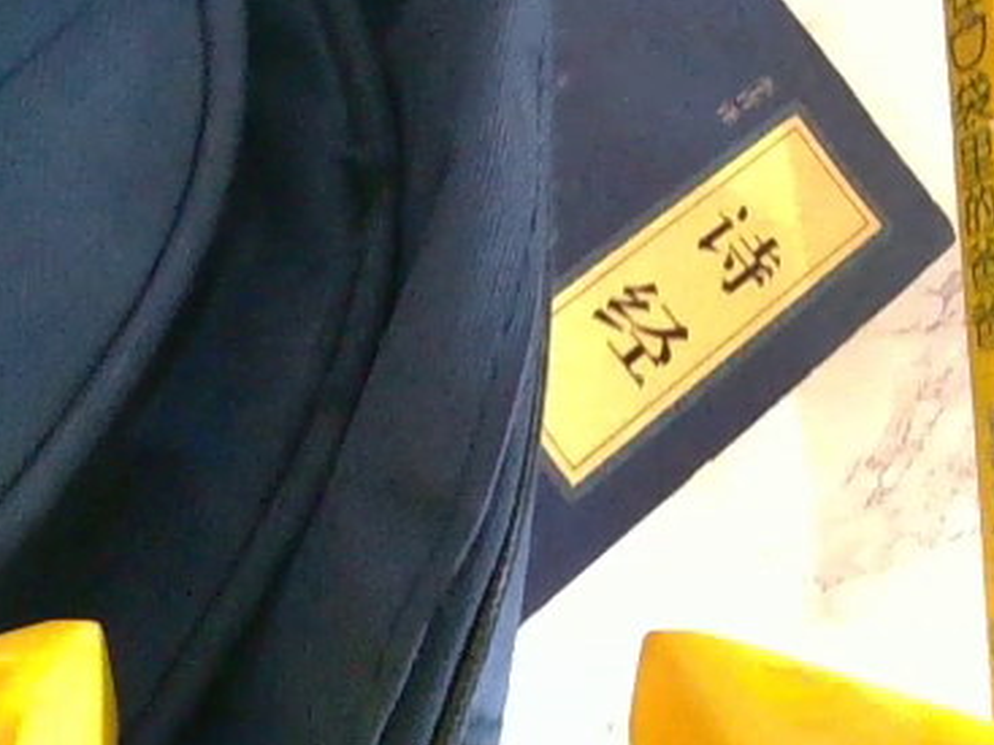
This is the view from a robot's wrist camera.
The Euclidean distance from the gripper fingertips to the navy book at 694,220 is 15 centimetres.
